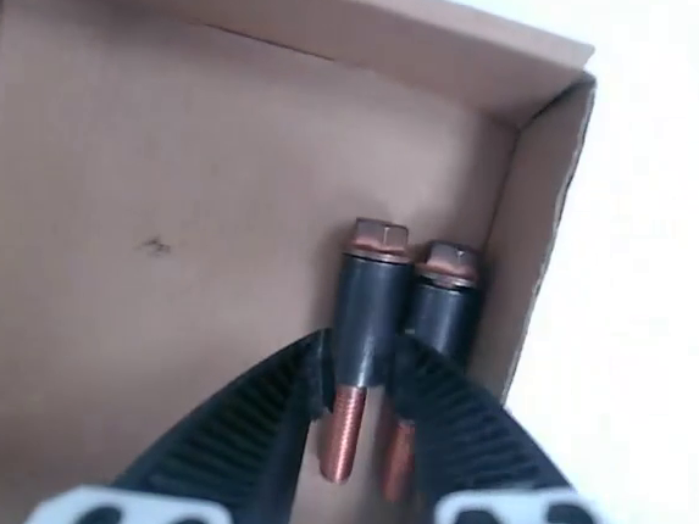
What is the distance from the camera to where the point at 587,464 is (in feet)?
0.523

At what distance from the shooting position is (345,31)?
0.419 feet

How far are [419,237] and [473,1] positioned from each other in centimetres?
6.7

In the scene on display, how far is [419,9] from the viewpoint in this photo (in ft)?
0.356

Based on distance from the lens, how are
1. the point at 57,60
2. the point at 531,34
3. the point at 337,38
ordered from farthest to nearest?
the point at 57,60
the point at 337,38
the point at 531,34

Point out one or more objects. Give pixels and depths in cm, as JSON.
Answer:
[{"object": "cardboard box", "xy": [149, 135], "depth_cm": 15.6}, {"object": "sleeved bolt", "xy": [369, 285], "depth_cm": 14.2}]

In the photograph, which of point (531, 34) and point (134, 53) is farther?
point (134, 53)

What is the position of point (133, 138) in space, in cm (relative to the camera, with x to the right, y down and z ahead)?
(-6.0, -3.4, 15.6)

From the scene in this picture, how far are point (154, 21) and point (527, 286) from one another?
4.77 inches

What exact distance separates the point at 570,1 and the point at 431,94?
0.046 metres

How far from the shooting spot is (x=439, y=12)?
0.356ft

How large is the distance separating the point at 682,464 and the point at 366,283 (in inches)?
4.27

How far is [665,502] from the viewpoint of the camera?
6.26 inches

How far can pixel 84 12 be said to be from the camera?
0.153 m

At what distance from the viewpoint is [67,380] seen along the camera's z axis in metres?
0.164

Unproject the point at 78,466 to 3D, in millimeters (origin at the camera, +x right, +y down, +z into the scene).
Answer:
(-79, 60, 166)

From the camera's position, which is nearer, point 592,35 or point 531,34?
point 531,34

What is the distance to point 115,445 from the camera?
16.5 cm
